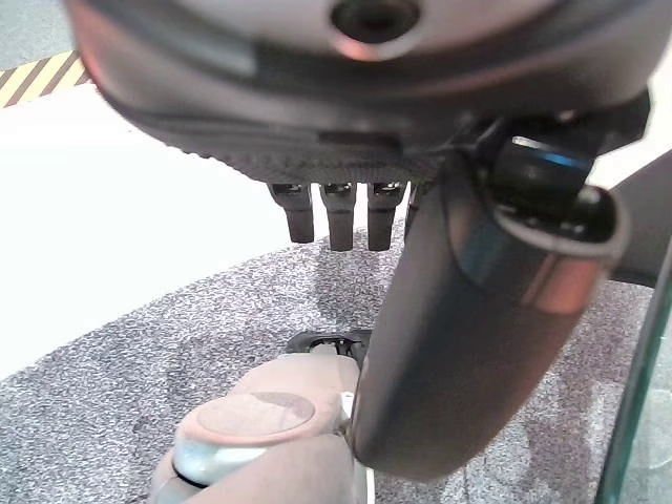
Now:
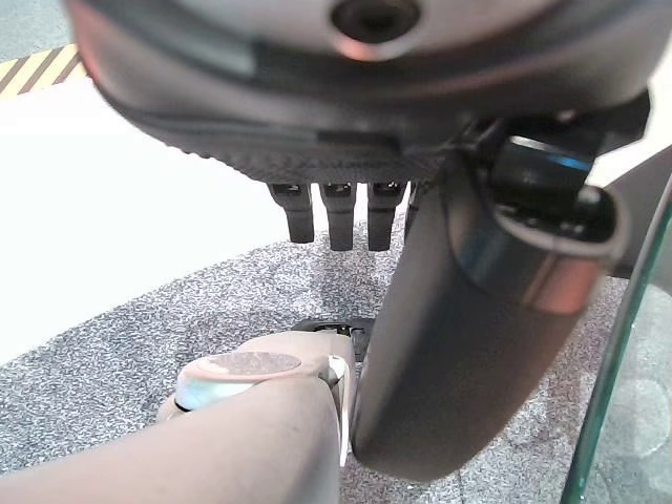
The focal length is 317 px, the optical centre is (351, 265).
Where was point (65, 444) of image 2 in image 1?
[55, 468]
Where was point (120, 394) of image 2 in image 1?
[111, 415]
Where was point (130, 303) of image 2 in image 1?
[120, 320]
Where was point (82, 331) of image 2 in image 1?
[71, 350]
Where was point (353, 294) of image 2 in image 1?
[352, 305]
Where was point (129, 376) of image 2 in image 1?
[120, 396]
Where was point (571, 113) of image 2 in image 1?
on the gripper
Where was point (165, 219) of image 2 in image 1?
[155, 232]
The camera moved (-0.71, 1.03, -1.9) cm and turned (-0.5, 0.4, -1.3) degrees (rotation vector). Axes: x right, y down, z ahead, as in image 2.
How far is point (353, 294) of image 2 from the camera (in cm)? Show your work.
Same point in image 1: (352, 305)
Lens distortion: small
Corrected for the turn = (352, 305) rotated by (0.5, -0.4, 1.3) degrees = (349, 302)
Shift in y = 302 - 294 = 8 px, too small to triangulate
Estimated depth: about 49.5 cm
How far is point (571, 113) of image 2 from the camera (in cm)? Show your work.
Same point in image 1: it moves with the camera, so can't triangulate
Estimated depth: about 7.2 cm
